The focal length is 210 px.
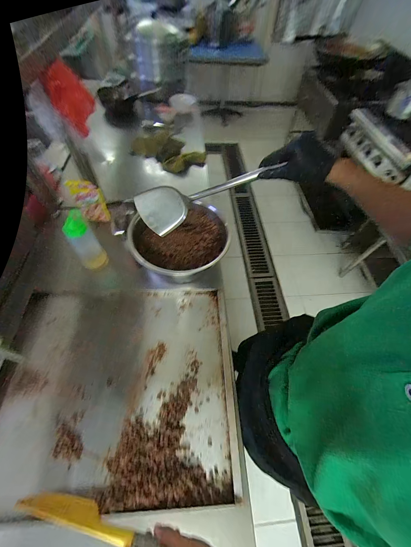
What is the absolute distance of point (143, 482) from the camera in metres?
0.464

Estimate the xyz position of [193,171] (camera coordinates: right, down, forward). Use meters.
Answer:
(-0.067, -0.556, 1.153)

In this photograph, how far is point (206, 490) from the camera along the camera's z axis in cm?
47.0

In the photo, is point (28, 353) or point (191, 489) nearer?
point (191, 489)

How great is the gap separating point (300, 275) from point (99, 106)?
7.021 ft

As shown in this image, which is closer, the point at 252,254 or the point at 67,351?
the point at 67,351

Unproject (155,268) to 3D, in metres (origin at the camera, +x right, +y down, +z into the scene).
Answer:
(-0.148, -0.014, 0.628)

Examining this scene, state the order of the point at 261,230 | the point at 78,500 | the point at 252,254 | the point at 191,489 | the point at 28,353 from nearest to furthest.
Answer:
1. the point at 78,500
2. the point at 191,489
3. the point at 28,353
4. the point at 252,254
5. the point at 261,230

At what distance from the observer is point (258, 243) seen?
6.788ft

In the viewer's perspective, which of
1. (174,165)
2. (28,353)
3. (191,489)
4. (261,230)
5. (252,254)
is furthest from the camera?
(261,230)

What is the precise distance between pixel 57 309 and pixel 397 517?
2.672ft

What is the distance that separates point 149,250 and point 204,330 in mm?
307

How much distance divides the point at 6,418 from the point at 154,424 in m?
0.353

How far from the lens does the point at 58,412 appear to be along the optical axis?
0.545 metres

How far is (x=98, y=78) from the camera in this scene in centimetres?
188.2

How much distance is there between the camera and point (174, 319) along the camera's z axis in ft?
2.249

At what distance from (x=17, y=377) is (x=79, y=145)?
0.719 m

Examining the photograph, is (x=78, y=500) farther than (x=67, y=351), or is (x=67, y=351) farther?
(x=67, y=351)

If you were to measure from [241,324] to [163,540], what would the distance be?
1348 millimetres

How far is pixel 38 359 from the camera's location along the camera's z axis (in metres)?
0.610

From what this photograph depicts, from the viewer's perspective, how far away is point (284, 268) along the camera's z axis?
2.164 m

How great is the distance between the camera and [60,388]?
57.3cm

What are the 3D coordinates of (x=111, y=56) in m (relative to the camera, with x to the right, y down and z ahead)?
(-0.719, -1.670, 1.634)
